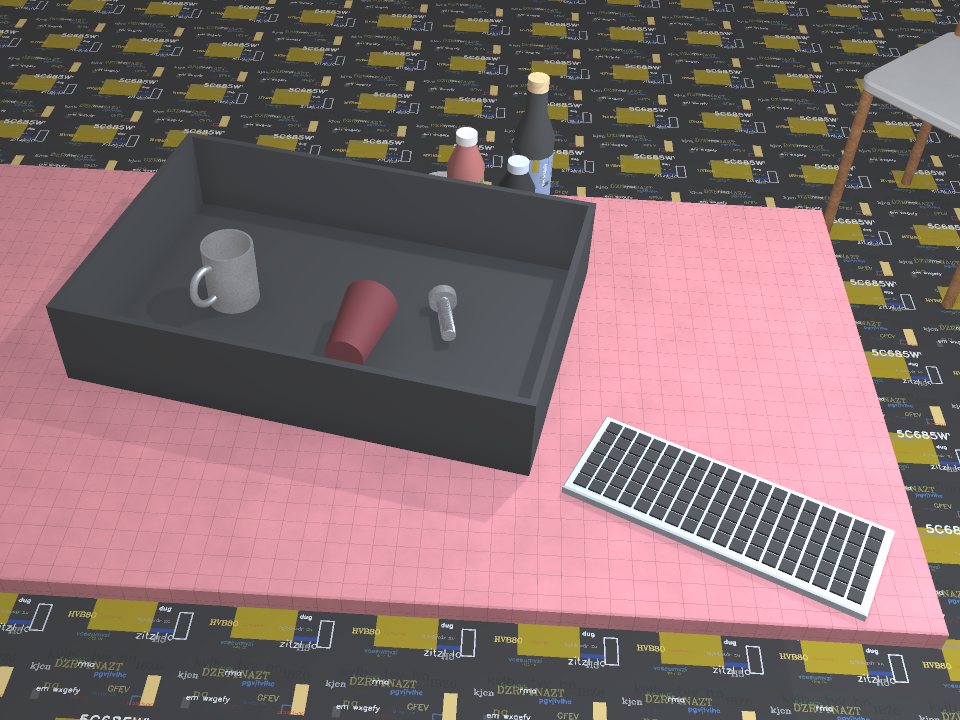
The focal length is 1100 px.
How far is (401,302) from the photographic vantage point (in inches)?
60.08

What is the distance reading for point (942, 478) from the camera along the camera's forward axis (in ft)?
7.741

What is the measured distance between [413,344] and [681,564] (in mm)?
464

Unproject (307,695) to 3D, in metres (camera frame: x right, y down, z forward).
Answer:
(-0.303, 0.590, 1.941)

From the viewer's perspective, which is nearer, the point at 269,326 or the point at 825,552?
the point at 825,552

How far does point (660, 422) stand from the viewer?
54.46 inches

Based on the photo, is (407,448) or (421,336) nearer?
(407,448)

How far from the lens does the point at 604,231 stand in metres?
1.665

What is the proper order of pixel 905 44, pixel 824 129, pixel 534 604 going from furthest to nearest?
pixel 905 44 > pixel 824 129 > pixel 534 604

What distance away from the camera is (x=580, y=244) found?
144.4 centimetres

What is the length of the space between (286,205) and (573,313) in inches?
18.44

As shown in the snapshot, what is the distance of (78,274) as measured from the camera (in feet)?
4.476

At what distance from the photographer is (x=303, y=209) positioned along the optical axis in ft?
5.364

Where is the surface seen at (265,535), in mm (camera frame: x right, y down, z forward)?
(-240, 196, 1236)

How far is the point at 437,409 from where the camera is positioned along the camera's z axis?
1.272m

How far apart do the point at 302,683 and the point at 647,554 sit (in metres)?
0.949

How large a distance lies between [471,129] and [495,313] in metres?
0.262

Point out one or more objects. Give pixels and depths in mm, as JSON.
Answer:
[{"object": "keyboard", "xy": [733, 516], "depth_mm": 1258}, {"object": "cup", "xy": [360, 321], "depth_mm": 1399}]
